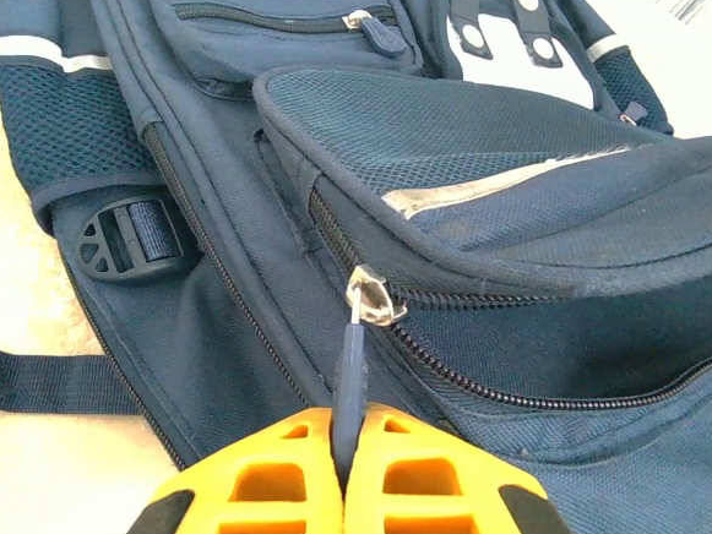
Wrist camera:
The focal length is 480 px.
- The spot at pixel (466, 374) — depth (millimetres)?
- 110 millimetres
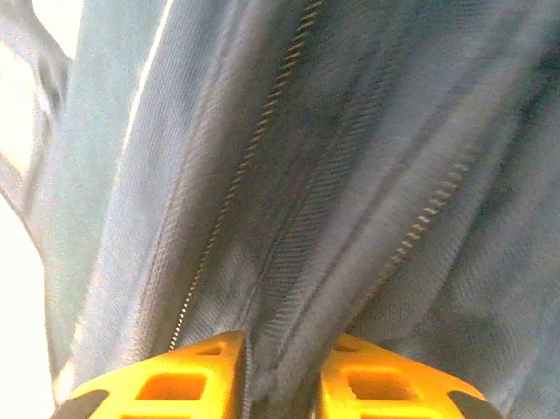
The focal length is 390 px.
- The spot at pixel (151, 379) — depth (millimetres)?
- 69 millimetres
